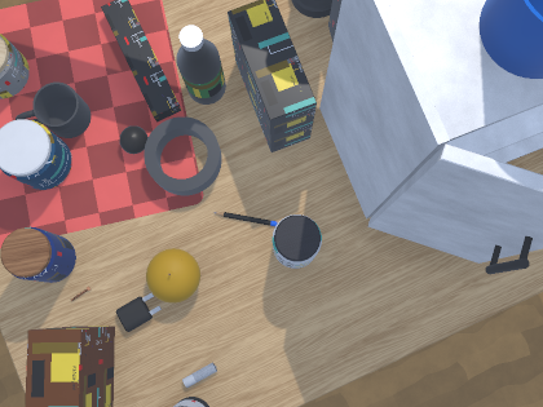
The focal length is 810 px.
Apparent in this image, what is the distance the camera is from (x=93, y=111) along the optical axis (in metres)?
1.236

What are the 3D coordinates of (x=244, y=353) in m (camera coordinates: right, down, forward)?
(-0.039, 0.218, 1.188)

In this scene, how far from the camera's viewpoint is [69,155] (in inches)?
47.43

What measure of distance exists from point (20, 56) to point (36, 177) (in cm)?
20.6

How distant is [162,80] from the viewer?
3.950 feet

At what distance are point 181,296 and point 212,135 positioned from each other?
23.8 cm

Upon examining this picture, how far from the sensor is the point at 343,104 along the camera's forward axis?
1.021m

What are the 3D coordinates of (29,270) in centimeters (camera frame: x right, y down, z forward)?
(-32.0, 8.8, 106.5)

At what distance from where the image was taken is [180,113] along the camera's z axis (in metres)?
1.235

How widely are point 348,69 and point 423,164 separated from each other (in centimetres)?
18.1

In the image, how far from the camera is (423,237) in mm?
1125

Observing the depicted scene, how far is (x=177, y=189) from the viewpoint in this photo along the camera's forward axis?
3.843 ft

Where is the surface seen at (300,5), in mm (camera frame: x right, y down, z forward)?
(44, -303, 1224)

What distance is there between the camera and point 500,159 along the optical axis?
121.2 cm

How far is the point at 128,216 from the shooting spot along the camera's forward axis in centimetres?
121.5
